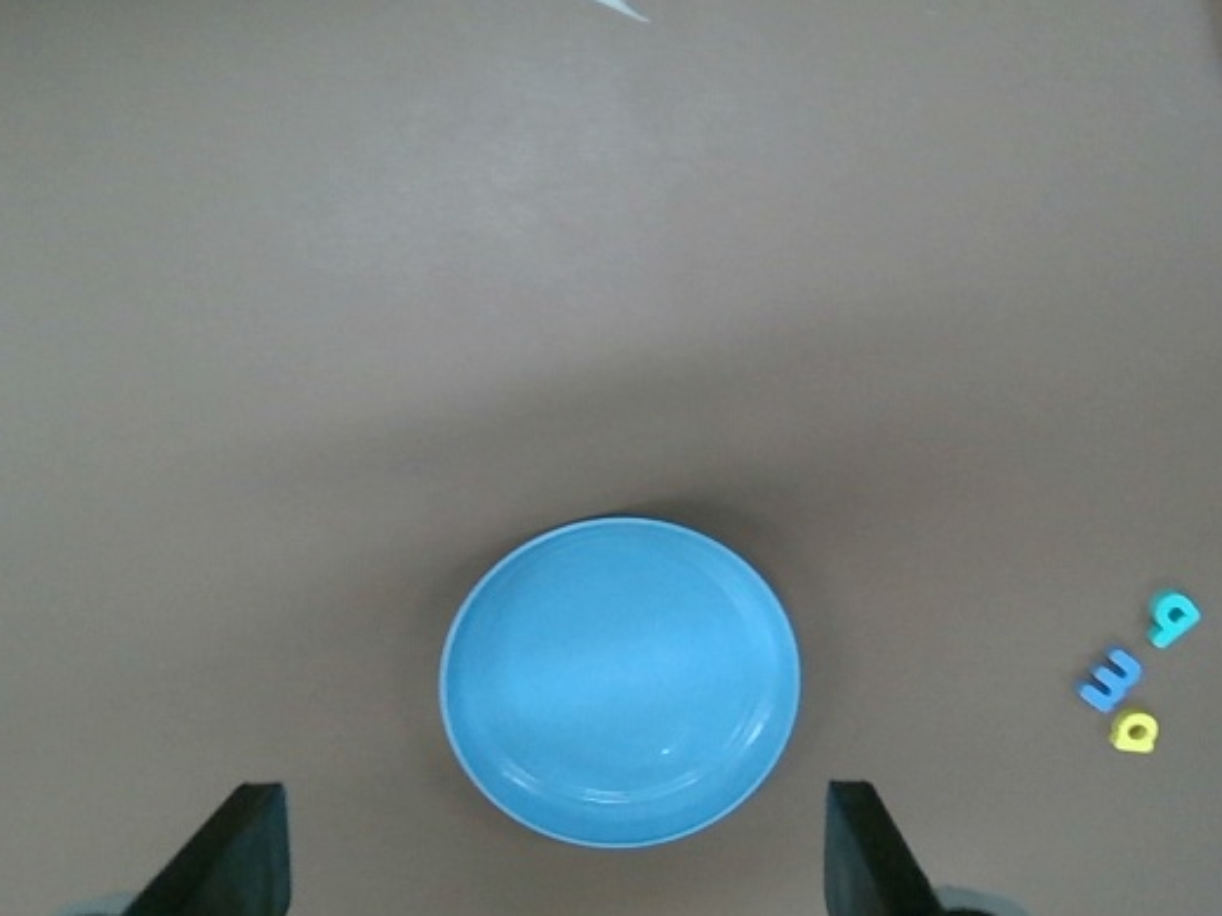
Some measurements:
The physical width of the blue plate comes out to 20 cm.
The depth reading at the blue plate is 52 cm.
